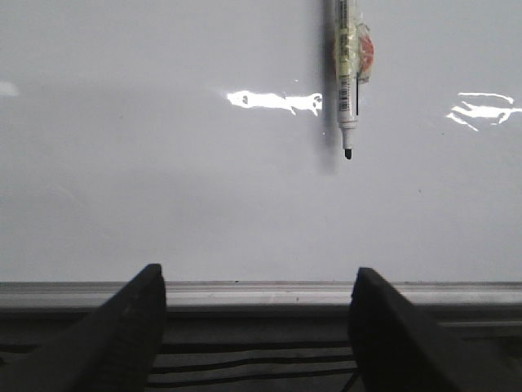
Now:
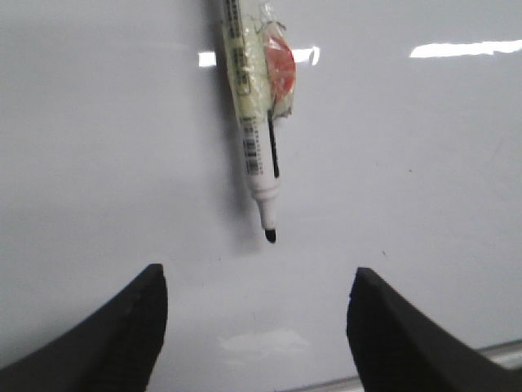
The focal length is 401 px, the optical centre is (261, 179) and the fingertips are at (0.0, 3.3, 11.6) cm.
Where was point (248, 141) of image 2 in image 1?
[342, 90]
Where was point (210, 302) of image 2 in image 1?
[298, 201]
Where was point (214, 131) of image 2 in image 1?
[317, 89]
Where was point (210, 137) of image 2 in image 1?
[314, 93]
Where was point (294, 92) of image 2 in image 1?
[370, 71]
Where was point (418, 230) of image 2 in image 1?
[446, 178]
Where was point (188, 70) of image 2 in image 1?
[307, 51]
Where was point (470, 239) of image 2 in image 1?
[484, 191]
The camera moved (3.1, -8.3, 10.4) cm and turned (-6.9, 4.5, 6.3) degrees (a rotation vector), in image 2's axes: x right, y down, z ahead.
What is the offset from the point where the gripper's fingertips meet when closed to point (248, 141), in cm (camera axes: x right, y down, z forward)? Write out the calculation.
Same point in image 1: (342, 90)
Lens distortion: small
Corrected for the turn = (342, 90) rotated by (6.9, -4.5, -6.3) degrees = (299, 32)
Shift in y = 32 - 141 = -109 px
Pixels from centre = 32 - 179 = -147 px
Depth = (focal length * move down - pixels from centre * move ahead) / shift = (401 * (-8.3) - (-147) * 10.4) / (-109) = (-3328.3 - (-1528.8)) / (-109) = -1799.5 / (-109) = 16.5 cm
Right of the camera = (x - centre x) * depth / focal length = (248 - 261) * 16.5 / 401 = -0.5 cm
Down from the camera = (y - centre y) * depth / focal length = (141 - 179) * 16.5 / 401 = -1.6 cm
From the fingertips = (right, down, depth) - fingertips = (-0.5, -1.6, 16.5) - (0.0, 3.3, 11.6) = (-0.5, -4.9, 4.9) cm
Would closing now pinch that exact spot? no
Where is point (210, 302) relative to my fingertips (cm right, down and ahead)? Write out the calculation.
Same point in image 1: (298, 201)
Lens distortion: small
Corrected for the turn = (298, 201) rotated by (6.9, -4.5, -6.3) degrees = (266, 150)
Shift in y = 150 - 302 = -152 px
Pixels from centre = 150 - 179 = -29 px
Depth = (focal length * move down - pixels from centre * move ahead) / shift = (401 * (-8.3) - (-29) * 10.4) / (-152) = (-3328.3 - (-301.6)) / (-152) = -3026.7 / (-152) = 19.9 cm
Right of the camera = (x - centre x) * depth / focal length = (210 - 261) * 19.9 / 401 = -2.5 cm
Down from the camera = (y - centre y) * depth / focal length = (302 - 179) * 19.9 / 401 = 6.1 cm
From the fingertips = (right, down, depth) - fingertips = (-2.5, 6.1, 19.9) - (0.0, 3.3, 11.6) = (-2.5, 2.8, 8.3) cm
Would closing now pinch that exact spot? no
